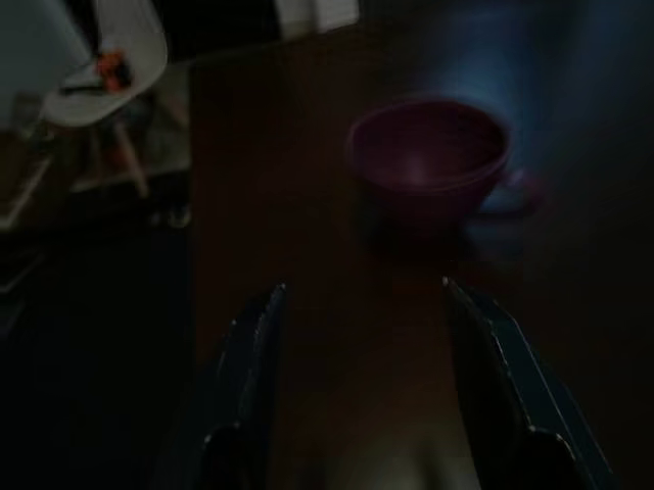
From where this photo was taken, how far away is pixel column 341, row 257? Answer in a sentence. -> It's about 27.5cm away.
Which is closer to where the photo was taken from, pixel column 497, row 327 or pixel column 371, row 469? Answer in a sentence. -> Pretty sure it's pixel column 497, row 327.
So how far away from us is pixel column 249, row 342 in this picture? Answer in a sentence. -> It's roughly 8.0cm from the lens.
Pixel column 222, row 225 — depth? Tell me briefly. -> 31.6cm or so.
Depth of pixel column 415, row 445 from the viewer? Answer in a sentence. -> I'd say 18.8cm.
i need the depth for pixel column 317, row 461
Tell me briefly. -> 18.9cm.
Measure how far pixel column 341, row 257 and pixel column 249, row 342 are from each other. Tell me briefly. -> Roughly 19.6cm in a straight line.
